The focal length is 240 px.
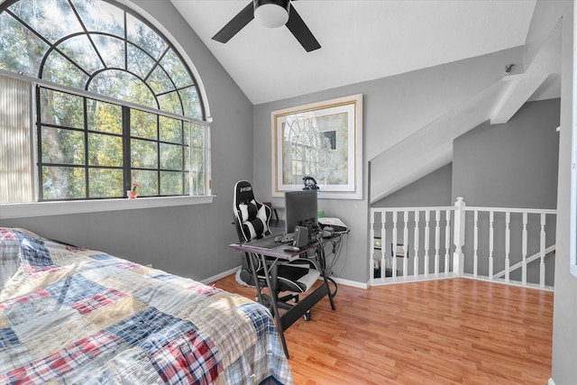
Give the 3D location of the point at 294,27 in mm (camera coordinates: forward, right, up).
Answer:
(1885, 45, 1276)

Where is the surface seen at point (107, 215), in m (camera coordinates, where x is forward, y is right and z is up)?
(2.19, -1.62, -0.21)

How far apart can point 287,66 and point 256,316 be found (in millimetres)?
2899

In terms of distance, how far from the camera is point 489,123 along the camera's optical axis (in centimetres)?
391

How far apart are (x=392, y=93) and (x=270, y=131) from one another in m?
1.72

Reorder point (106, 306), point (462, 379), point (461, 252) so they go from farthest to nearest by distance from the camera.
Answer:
point (461, 252) > point (462, 379) > point (106, 306)

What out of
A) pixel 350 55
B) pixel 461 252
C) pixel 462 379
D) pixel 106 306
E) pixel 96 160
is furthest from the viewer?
pixel 461 252

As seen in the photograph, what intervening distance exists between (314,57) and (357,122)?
901mm

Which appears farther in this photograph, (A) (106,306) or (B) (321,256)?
(B) (321,256)

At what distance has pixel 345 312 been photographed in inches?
94.8

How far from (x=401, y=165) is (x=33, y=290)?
4332 millimetres

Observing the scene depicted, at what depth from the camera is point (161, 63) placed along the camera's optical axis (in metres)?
2.72

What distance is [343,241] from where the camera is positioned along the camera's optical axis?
122 inches

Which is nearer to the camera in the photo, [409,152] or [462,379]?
[462,379]

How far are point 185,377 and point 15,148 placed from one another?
6.84 feet

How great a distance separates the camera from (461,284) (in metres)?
2.98

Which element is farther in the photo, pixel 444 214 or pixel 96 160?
pixel 444 214

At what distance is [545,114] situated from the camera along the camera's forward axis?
354 cm

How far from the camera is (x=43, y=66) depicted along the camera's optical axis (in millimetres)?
1919

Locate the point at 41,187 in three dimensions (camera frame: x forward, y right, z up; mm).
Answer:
(1916, -1946, 43)

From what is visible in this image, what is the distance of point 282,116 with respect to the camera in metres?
3.49

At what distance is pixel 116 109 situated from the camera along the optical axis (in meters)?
2.33

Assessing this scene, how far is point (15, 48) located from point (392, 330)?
3.67 metres
